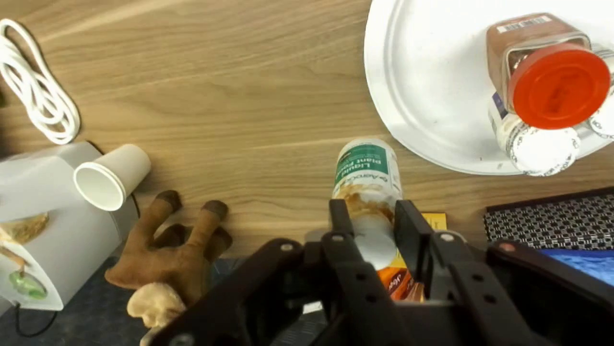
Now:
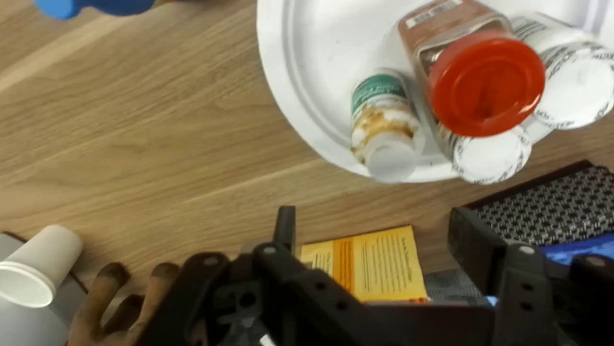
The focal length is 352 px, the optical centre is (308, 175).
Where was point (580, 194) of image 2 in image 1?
[606, 212]
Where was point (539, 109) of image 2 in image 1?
[595, 119]
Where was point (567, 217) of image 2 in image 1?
[590, 228]
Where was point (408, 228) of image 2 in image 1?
[442, 215]
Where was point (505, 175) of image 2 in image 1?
[551, 171]
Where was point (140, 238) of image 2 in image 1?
[202, 171]
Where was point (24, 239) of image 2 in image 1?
[102, 151]
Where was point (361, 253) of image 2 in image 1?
hidden
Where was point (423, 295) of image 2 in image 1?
hidden
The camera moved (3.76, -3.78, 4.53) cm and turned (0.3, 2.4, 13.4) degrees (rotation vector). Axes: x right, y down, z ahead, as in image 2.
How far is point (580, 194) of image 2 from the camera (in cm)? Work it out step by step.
In image 1: (606, 212)
Lens distortion: small
With the camera's turn undone = (606, 212) rotated by (-0.3, -2.4, -13.4) degrees = (582, 147)
Shift in y = 147 - 194 = -47 px
Pixels from centre = 147 - 175 = -28 px
Depth = (focal length * move down - pixels from centre * move ahead) / shift = (352 * (-3.78) - (-28) * 4.53) / (-47) = (-1330.56 - (-126.84)) / (-47) = -1203.72 / (-47) = 25.6 cm
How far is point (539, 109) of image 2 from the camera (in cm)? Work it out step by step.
In image 1: (595, 119)
Lens distortion: small
With the camera's turn undone = (595, 119) rotated by (-0.3, -2.4, -13.4) degrees = (551, 61)
Shift in y = 61 - 109 = -48 px
Pixels from centre = 61 - 175 = -114 px
Depth = (focal length * move down - pixels from centre * move ahead) / shift = (352 * (-3.78) - (-114) * 4.53) / (-48) = (-1330.56 - (-516.42)) / (-48) = -814.14 / (-48) = 17.0 cm
